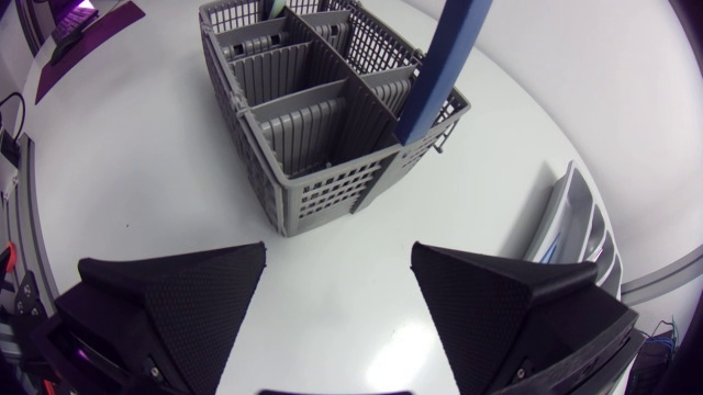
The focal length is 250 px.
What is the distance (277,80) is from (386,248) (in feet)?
0.619

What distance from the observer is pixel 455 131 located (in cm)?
31.9

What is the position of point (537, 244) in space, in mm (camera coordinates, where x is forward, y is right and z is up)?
(223, 232, -70)

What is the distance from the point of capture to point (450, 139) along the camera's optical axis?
1.012 ft

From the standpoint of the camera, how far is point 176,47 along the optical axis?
0.297m

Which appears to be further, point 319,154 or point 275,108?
point 319,154

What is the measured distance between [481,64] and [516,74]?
0.125m

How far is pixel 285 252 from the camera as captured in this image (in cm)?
20.8

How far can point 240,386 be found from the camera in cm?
14.5

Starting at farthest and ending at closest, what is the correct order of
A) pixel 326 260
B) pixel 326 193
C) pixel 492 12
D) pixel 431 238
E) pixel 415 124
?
1. pixel 492 12
2. pixel 431 238
3. pixel 326 260
4. pixel 326 193
5. pixel 415 124

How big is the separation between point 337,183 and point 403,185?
0.441ft

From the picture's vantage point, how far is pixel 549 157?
1.196 ft

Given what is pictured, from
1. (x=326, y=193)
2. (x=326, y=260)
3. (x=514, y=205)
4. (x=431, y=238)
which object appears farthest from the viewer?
(x=514, y=205)

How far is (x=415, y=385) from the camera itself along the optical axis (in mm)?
171

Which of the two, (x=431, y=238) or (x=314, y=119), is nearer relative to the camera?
(x=314, y=119)

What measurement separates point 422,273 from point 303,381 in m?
0.158

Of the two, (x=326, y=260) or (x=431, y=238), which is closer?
(x=326, y=260)

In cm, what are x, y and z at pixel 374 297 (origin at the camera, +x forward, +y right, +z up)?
(20.5, 2.9, -10.0)

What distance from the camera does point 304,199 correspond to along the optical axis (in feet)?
0.467

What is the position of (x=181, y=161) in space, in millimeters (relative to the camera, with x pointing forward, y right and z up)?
(222, -167, 24)

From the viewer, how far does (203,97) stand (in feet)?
0.861

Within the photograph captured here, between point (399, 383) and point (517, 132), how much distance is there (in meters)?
0.431

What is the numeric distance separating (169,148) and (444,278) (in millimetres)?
278
